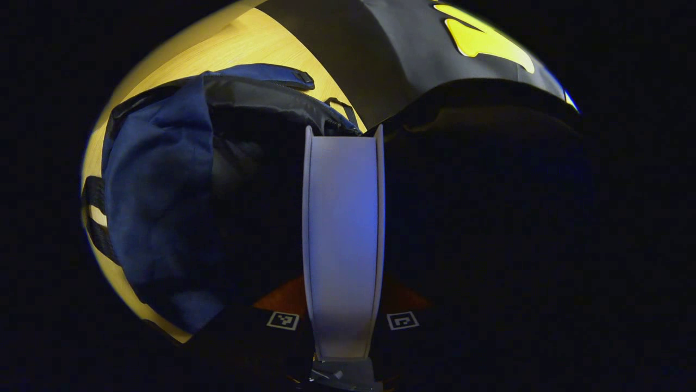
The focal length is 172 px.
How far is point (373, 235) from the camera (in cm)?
8.3
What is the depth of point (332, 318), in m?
0.078
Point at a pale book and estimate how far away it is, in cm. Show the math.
Position in the image: (344, 218)
Opposite edges: (303, 243), (383, 243)
Span in the image = 383 − 303 = 80 px
Real span ≈ 4.0 cm
Depth = focal length × real span / span in the image = 172 × 4.0 / 80 = 8.6 cm
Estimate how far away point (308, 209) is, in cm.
8.4
